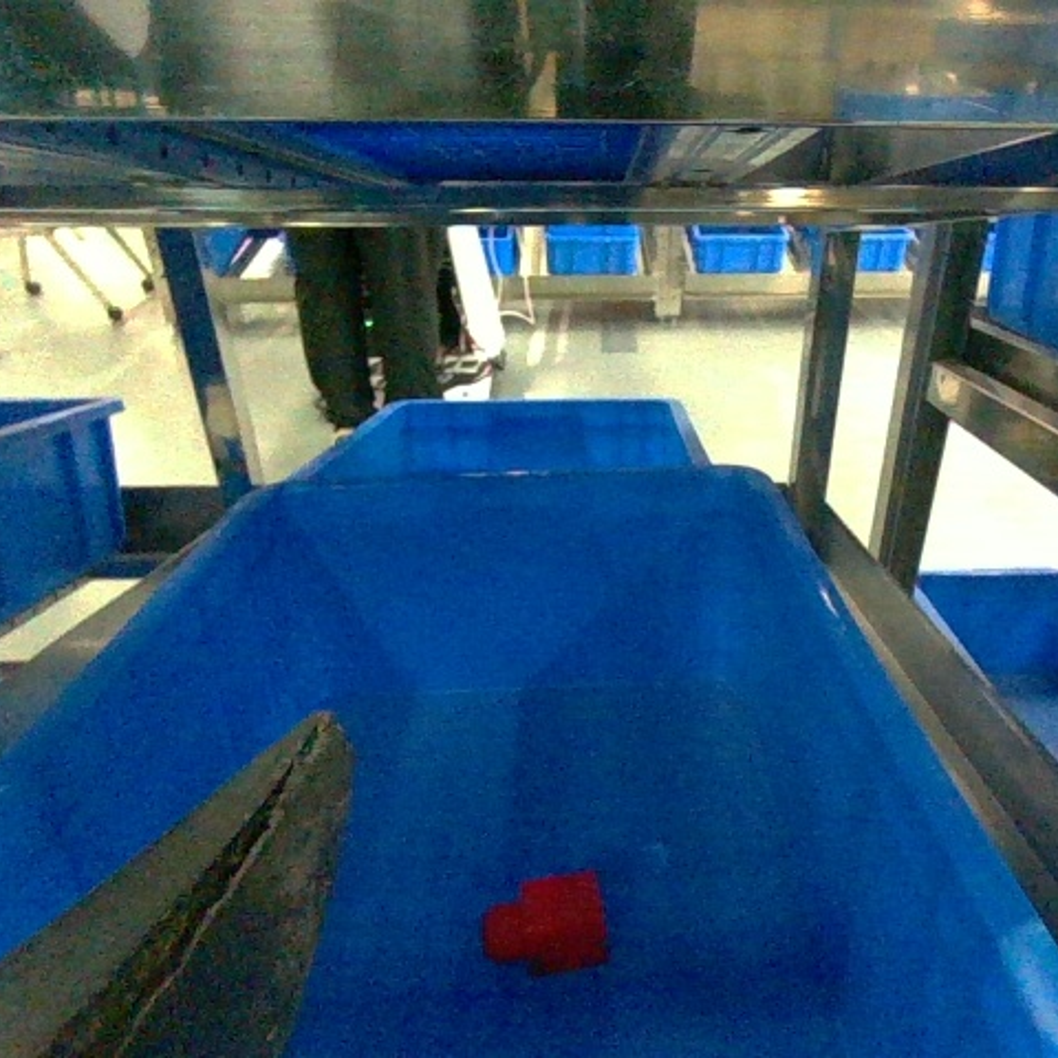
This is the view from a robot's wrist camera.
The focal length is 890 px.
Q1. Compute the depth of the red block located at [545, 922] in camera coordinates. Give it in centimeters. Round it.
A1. 41cm

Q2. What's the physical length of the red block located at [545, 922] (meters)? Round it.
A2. 0.06m

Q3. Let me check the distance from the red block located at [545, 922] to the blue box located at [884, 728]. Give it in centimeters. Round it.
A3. 19cm

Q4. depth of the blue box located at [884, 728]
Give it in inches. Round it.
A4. 13in

